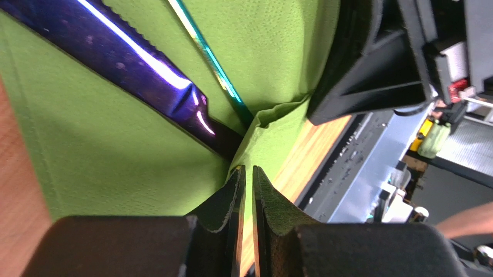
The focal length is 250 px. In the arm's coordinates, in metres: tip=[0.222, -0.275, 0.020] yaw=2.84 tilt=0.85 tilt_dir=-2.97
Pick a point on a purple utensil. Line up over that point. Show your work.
Purple utensil: pixel (133, 57)
Spot straight below the gripper: (231, 161)
Error right in the picture ≈ -0.049 m
Error up in the picture ≈ 0.072 m
Picture right, in the arm's axes = (cos(yaw), sin(yaw)) = (cos(2.84), sin(2.84)) = (-0.955, 0.297)
Picture up, in the arm's axes = (-sin(yaw), cos(yaw)) = (-0.297, -0.955)
Move = error right × picture right + error up × picture up = -0.049 × (-0.955, 0.297) + 0.072 × (-0.297, -0.955) = (0.025, -0.083) m
Target = tip + move = (0.222, -0.275) + (0.025, -0.083) = (0.247, -0.358) m
Length of the move = √(0.025² + (-0.083)²) = 0.087 m
Lined up to begin with (within 0.02 m)? 0.087 ≥ 0.02, so no
